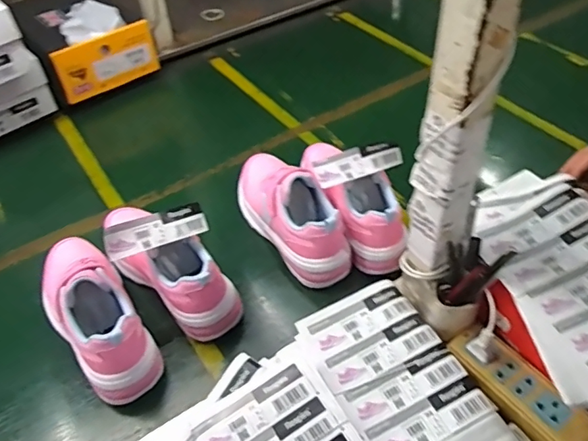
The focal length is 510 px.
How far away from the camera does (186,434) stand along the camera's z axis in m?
0.533

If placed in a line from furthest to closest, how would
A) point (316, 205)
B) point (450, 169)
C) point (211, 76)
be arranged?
point (211, 76) → point (316, 205) → point (450, 169)

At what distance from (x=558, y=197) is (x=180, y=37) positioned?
906mm

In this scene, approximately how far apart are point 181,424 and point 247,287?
23.0 cm

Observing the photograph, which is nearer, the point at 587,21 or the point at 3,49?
the point at 3,49

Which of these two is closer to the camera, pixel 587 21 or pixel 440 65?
pixel 440 65

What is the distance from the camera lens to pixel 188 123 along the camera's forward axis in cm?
109.4

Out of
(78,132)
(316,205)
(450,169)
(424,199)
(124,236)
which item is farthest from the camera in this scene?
(78,132)

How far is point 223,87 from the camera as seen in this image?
3.613 ft

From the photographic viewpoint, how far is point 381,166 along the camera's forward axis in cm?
68.6

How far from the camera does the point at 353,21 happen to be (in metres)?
1.209

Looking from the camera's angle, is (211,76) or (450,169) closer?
(450,169)

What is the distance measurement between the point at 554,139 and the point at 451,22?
1.898 feet

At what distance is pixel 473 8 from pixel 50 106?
864 mm

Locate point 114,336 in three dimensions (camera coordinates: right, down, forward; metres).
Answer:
(-0.193, 0.125, 0.548)

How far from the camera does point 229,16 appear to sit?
1214 millimetres

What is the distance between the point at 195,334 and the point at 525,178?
1.511 ft

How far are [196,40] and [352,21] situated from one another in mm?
370

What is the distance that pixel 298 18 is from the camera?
1.237 m

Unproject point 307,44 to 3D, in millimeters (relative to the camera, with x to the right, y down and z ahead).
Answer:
(32, -409, 1182)

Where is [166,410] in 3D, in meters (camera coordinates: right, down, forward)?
(-0.150, 0.222, 0.596)

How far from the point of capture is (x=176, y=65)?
111.4 centimetres

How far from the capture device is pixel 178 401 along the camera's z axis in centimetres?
60.3
